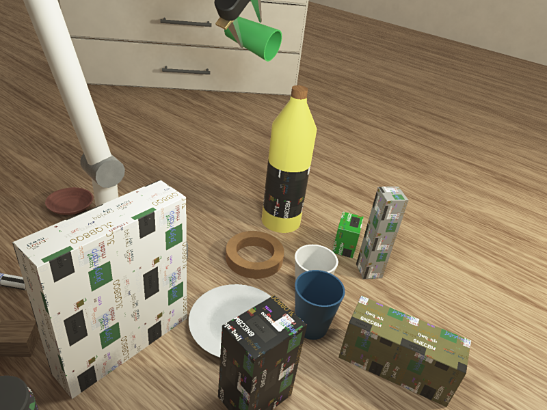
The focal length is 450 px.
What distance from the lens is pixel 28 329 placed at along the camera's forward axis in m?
0.684

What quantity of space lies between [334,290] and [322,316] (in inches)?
2.38

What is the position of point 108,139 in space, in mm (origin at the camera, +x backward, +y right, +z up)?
(-1240, -450, 178)

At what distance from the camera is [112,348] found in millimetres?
654

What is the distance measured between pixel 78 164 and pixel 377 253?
75.5 cm

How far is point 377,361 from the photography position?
703 millimetres

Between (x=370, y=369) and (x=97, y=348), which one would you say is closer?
(x=97, y=348)

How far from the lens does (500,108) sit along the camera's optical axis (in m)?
1.753

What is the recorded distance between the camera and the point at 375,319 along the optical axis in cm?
70.0

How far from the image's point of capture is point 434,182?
123.4 centimetres

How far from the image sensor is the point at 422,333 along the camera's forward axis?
0.688 m

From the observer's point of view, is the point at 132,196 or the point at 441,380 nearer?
the point at 132,196

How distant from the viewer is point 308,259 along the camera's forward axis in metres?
0.850

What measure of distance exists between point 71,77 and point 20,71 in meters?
1.036

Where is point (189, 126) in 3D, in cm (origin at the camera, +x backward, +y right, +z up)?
(-135.3, -25.1, 23.3)

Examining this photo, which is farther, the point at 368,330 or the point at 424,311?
the point at 424,311

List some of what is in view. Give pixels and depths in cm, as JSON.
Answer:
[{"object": "block", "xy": [18, 337], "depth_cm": 66.9}, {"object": "cup", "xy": [258, 38], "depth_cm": 92.3}, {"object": "box", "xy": [405, 350], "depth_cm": 66.6}]

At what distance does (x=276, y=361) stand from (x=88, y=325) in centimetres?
25.0
